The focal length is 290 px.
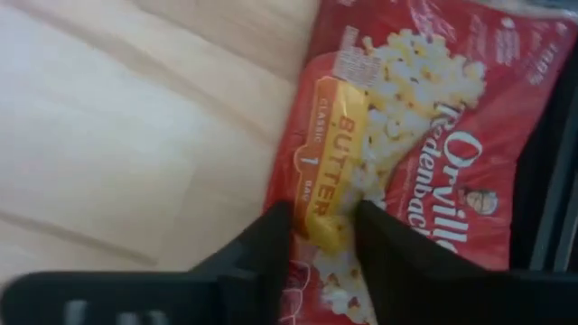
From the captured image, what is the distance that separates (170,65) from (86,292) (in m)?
0.083

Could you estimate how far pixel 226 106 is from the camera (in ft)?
0.341

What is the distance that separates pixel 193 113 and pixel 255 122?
0.021 metres

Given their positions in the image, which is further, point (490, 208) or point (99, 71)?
point (490, 208)

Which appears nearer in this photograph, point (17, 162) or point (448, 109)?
point (17, 162)

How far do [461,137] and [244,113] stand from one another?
0.084 metres

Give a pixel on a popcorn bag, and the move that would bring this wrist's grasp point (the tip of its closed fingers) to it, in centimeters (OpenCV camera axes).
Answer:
(407, 135), offset (3.2, -3.0, 0.0)

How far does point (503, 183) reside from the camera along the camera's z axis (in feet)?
0.394

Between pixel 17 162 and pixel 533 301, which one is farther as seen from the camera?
pixel 17 162

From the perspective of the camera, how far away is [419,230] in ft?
0.355

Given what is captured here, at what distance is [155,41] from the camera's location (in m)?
0.098

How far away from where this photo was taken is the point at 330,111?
101mm

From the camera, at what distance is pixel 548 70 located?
11.9cm

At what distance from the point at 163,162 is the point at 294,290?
6.2cm

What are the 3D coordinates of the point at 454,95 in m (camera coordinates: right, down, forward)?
(0.063, -0.027, 0.113)

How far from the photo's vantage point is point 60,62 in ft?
0.296

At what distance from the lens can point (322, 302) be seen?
10.2cm

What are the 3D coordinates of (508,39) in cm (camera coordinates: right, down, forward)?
(8.6, -5.1, 11.6)
